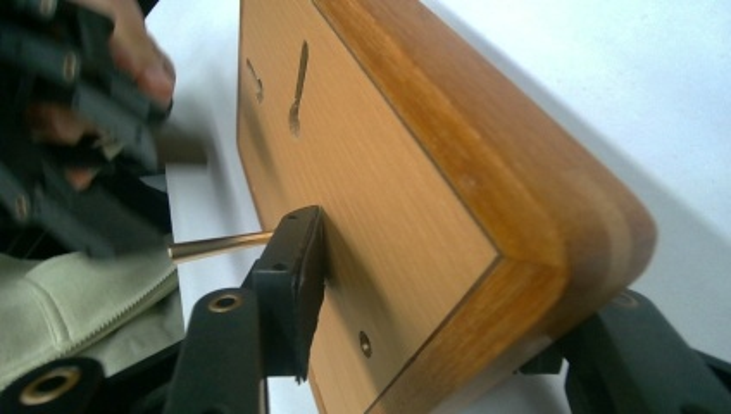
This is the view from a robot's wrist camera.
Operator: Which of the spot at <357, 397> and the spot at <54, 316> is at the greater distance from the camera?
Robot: the spot at <54, 316>
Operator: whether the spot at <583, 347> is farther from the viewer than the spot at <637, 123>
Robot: no
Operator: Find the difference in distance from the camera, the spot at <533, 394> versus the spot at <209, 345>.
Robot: about 3.7 cm
